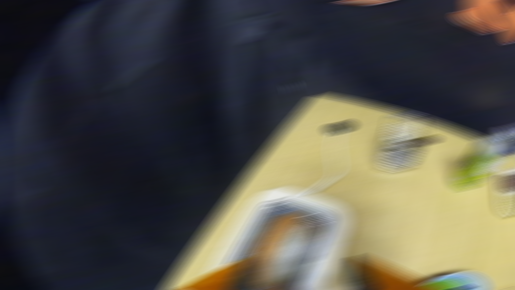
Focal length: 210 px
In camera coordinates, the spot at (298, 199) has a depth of 23.6 cm.
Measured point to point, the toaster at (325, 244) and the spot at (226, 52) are 82.6 cm apart.
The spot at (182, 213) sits 76.4 cm from the camera.
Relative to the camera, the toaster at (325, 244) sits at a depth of 18.1 cm.
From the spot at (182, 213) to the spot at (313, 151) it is 59.8 cm.
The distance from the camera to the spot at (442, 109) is 47.7 cm.
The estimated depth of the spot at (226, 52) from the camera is 75.7 cm.
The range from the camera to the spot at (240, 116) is 90.5 cm.
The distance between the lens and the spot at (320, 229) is 20.2 cm.
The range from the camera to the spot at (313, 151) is 50.7 cm.
